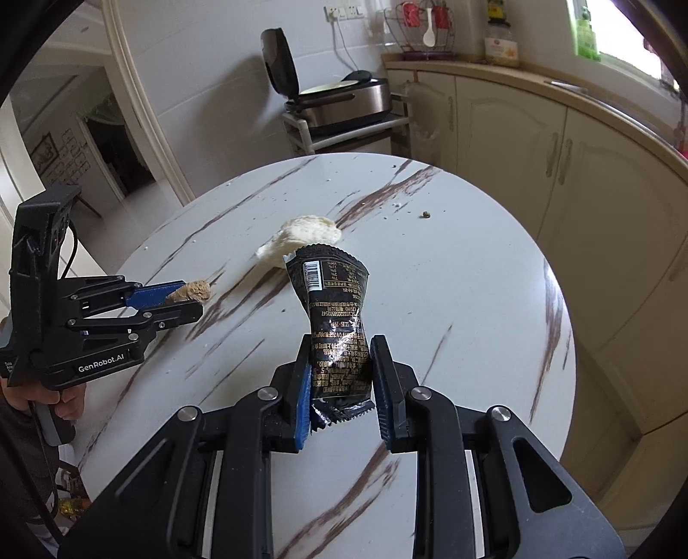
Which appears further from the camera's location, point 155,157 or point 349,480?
point 155,157

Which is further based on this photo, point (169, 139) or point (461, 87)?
point (169, 139)

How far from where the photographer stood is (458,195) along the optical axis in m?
0.25

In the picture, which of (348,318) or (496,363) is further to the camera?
(496,363)

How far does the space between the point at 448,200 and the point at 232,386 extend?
0.845ft

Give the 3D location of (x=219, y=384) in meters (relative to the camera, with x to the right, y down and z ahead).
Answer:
(-0.088, 0.078, 0.165)

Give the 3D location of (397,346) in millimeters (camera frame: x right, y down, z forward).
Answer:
(36, 44, 161)

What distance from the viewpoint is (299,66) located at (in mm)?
803

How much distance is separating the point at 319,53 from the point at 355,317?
1145 mm

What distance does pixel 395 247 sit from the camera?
0.720 ft

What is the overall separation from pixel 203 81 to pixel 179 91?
103mm

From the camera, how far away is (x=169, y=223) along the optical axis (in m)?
0.37

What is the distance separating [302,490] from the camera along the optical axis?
0.11 m

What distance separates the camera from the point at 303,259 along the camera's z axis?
12.5 centimetres

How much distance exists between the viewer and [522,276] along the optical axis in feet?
0.56

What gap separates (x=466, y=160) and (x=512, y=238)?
2.649 feet

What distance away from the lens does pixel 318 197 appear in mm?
300

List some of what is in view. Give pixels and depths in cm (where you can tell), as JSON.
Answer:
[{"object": "black snack wrapper", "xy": [333, 309], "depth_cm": 11.6}, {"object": "doorway", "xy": [108, 151]}]
